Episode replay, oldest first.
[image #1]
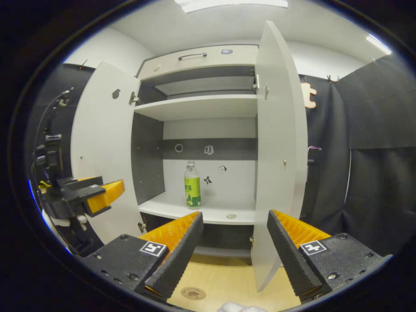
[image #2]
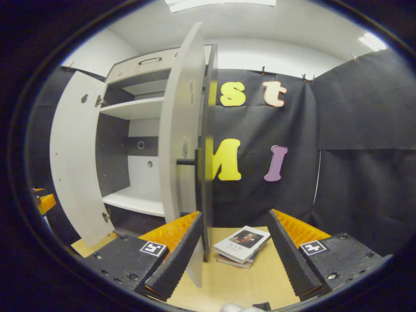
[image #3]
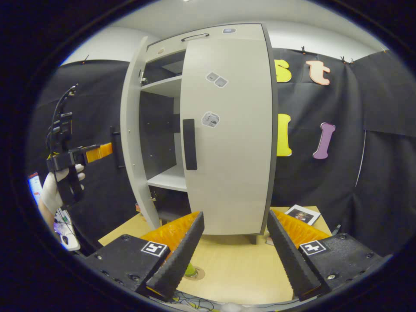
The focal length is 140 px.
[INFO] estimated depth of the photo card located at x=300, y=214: 524mm
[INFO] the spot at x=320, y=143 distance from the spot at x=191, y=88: 853mm
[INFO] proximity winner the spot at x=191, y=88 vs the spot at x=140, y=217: the spot at x=191, y=88
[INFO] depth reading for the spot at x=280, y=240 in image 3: 81mm
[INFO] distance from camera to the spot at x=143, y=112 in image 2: 566mm
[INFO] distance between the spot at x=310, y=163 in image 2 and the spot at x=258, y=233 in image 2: 661mm
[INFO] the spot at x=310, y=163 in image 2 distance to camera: 799mm
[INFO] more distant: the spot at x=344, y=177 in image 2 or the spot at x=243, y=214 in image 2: the spot at x=243, y=214 in image 2
